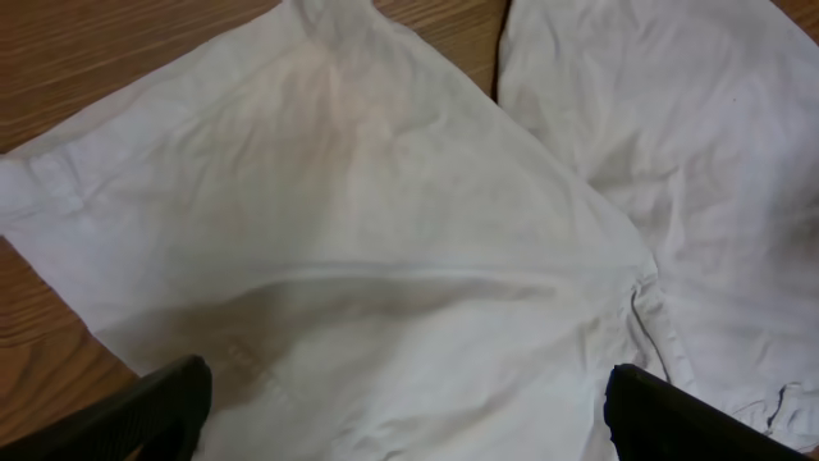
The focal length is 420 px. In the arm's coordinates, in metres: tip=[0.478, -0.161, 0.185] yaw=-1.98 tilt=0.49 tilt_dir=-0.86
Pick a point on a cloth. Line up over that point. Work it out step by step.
Cloth: at (385, 231)
Going straight down, the gripper lands at: (343, 277)
Error right in the image ≈ 0.029 m
Error up in the image ≈ 0.032 m
Image right, in the arm's axes = (cos(yaw), sin(yaw)) = (cos(-1.98), sin(-1.98)) = (-0.398, -0.917)
Image up, in the arm's axes = (-sin(yaw), cos(yaw)) = (0.917, -0.398)
Move = error right · image right + error up · image up = 0.029 · (-0.398, -0.917) + 0.032 · (0.917, -0.398) = (0.018, -0.039) m
Target = tip + move = (0.478, -0.161) + (0.018, -0.039) = (0.496, -0.200) m
Length of the move = √(0.018² + (-0.039)²) = 0.043 m
Lined up to begin with (within 0.02 m)? 0.043 ≥ 0.02, so no
